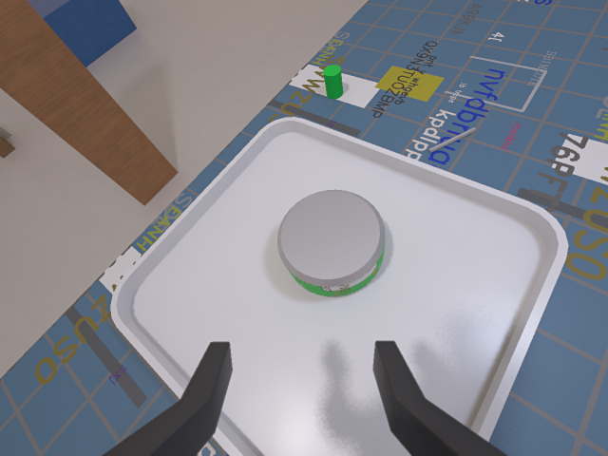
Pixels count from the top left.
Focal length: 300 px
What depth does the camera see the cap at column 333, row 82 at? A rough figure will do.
339 millimeters
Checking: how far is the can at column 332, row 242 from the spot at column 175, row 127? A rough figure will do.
1964 millimeters
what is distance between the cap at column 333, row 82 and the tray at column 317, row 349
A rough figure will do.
282 millimeters
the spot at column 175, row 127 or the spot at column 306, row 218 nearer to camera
the spot at column 306, row 218
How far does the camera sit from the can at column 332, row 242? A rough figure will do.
226 millimeters
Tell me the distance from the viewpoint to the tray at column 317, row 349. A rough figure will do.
225 millimeters
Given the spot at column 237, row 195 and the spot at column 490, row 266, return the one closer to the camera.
the spot at column 490, row 266
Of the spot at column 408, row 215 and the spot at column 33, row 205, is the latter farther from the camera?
yep
